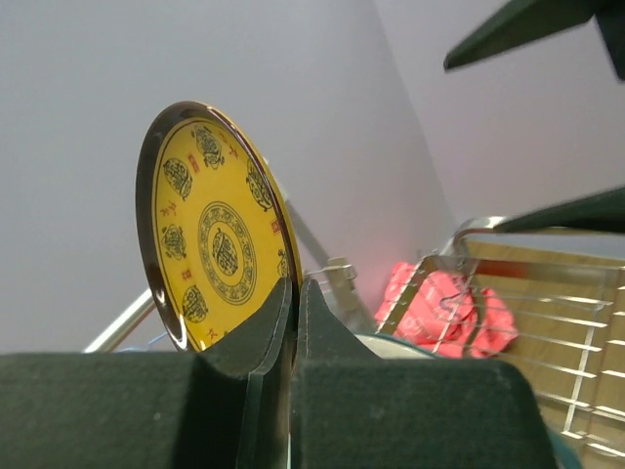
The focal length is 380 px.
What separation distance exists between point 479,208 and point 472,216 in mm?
38

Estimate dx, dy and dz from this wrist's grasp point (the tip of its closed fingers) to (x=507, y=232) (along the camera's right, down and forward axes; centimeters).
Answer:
(9.9, -2.2, 3.5)

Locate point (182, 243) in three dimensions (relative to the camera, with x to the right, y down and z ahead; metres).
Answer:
(-0.078, 0.003, 0.224)

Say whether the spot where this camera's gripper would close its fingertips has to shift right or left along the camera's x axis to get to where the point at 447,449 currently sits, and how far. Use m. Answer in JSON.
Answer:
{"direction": "right", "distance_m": 0.016}

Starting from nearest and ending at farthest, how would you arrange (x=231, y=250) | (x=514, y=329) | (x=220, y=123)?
1. (x=220, y=123)
2. (x=231, y=250)
3. (x=514, y=329)

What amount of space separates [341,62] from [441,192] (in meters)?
0.466

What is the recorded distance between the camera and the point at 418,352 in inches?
8.91

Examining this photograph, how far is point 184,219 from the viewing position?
0.216 metres

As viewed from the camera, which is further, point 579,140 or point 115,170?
point 579,140

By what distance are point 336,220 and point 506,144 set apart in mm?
419

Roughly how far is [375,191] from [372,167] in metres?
0.055

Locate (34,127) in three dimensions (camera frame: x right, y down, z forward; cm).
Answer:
(-35.4, -14.1, 47.7)

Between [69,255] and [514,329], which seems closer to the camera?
[69,255]

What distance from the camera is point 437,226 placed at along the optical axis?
1059 millimetres

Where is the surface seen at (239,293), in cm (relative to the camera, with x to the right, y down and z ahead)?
(-3.9, 2.8, 19.5)

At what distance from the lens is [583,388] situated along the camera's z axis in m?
0.639

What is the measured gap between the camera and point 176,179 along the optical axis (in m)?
0.209

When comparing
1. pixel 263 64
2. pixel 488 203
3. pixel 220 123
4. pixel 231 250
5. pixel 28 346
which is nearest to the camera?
pixel 220 123

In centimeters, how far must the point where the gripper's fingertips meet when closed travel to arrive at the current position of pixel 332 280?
25.0

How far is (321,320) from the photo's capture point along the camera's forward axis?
10.0cm

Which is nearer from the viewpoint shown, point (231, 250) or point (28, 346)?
point (231, 250)

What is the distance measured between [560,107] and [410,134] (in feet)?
1.049

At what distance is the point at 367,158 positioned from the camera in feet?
2.832

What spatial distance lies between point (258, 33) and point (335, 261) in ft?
1.539

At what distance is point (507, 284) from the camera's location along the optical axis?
87.9cm

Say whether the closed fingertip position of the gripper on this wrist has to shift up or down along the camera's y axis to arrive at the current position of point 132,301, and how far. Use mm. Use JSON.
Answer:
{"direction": "down", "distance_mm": 76}

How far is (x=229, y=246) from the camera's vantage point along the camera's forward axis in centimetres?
19.3
